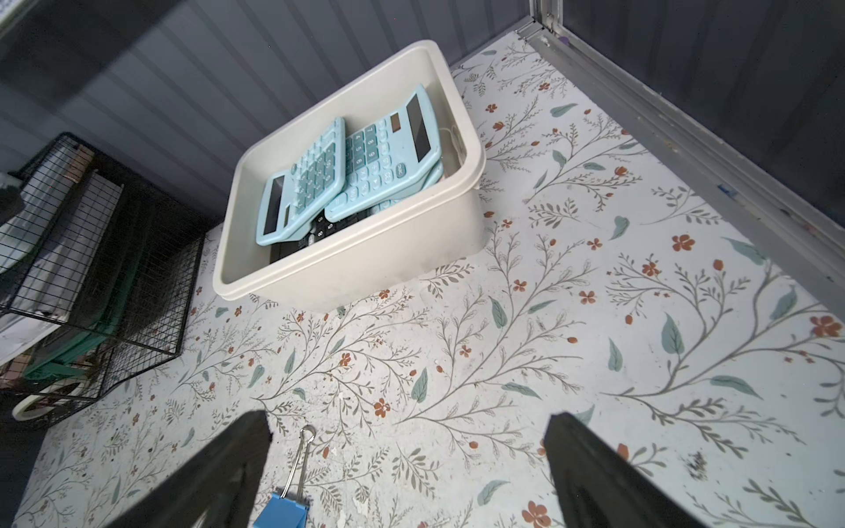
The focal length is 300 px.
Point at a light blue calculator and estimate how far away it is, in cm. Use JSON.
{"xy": [394, 149], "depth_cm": 32.5}
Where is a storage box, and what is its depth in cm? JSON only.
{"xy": [429, 229], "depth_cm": 27.7}
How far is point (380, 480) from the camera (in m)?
0.299
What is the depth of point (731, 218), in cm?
27.3
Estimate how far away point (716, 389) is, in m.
0.227
